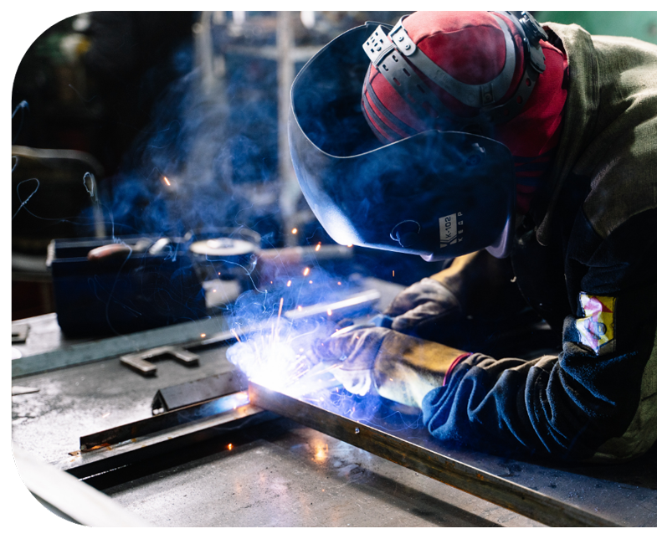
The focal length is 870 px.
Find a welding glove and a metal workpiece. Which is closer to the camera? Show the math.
Welding glove: at (388, 362), depth ≈ 118.9 cm
Metal workpiece: at (427, 460), depth ≈ 102.5 cm
Compare the depths: 102.5 < 118.9
Closer to the camera: metal workpiece
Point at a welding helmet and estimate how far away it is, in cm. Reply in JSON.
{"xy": [427, 160], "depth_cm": 101.2}
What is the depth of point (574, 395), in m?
1.010
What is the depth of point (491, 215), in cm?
106.1
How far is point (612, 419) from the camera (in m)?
1.012
